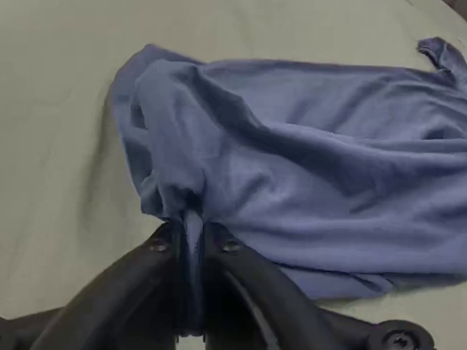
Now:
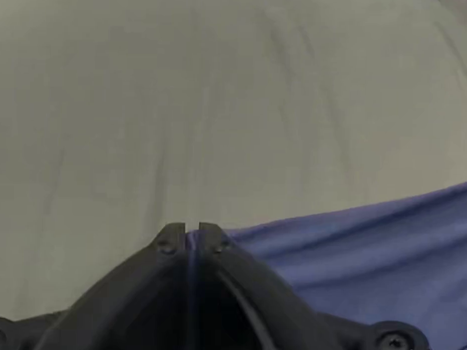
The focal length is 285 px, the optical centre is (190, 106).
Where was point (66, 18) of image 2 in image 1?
[73, 5]
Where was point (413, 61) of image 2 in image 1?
[366, 43]
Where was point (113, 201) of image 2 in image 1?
[115, 121]
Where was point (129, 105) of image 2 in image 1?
[127, 63]
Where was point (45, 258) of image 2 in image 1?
[61, 159]
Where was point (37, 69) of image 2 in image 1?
[53, 40]
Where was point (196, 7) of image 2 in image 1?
out of view
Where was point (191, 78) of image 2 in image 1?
[174, 47]
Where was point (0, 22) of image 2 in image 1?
[16, 7]
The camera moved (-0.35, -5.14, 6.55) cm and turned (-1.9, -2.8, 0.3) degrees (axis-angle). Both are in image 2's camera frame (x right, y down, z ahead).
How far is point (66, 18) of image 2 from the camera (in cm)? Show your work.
Match in image 1: (73, 5)
Lens distortion: too large to triangulate
Depth ≈ 29.6 cm
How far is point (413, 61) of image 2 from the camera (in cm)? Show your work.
Match in image 1: (366, 43)
Lens distortion: too large to triangulate
Depth ≈ 29.8 cm
